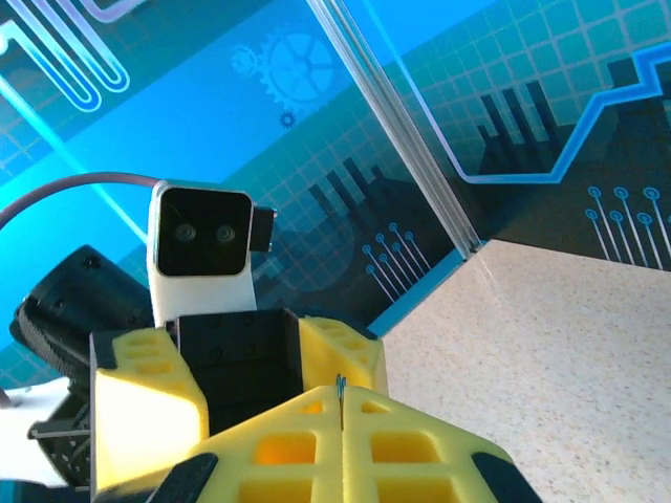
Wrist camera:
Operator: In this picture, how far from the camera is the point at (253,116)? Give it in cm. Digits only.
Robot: 72.7
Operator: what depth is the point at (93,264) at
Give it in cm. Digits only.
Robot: 24.4
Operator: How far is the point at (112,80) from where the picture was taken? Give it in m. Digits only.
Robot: 0.643
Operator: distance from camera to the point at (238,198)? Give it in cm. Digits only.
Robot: 19.3
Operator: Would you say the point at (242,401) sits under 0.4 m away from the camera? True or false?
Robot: true
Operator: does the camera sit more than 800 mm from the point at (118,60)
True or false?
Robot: false
